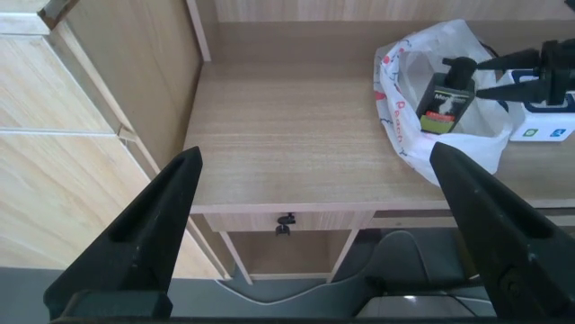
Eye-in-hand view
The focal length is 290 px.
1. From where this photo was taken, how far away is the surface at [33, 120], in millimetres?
Estimated at 339 millimetres.
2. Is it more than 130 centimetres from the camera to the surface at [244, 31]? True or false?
false
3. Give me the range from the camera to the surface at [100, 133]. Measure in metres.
Looks like 0.352 metres.
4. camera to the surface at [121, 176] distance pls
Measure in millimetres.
433 millimetres or so.
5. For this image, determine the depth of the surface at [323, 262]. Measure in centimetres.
Its depth is about 95.1 centimetres.
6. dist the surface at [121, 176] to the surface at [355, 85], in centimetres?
About 42.5 centimetres, straight-line.
